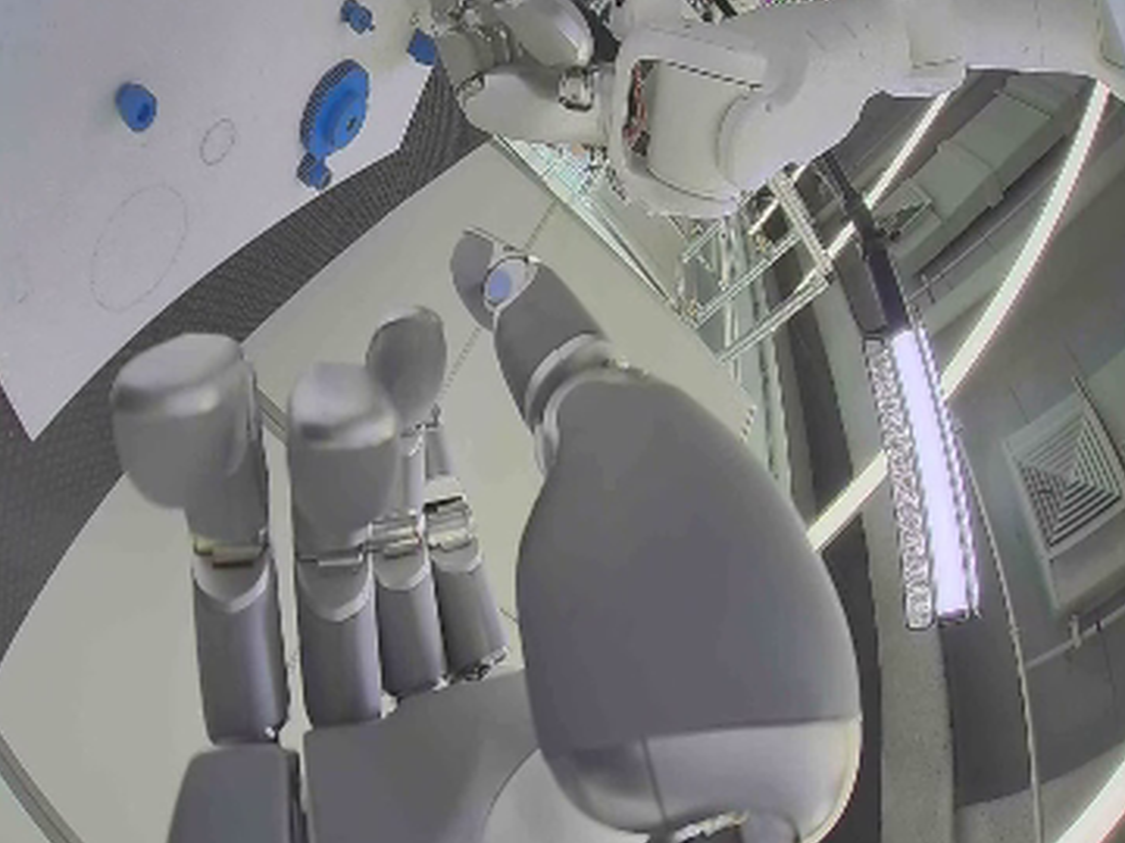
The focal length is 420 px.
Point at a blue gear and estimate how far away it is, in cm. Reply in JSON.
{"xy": [332, 117], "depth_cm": 24.8}
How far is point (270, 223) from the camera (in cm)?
28.6
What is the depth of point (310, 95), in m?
0.230
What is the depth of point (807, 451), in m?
2.389
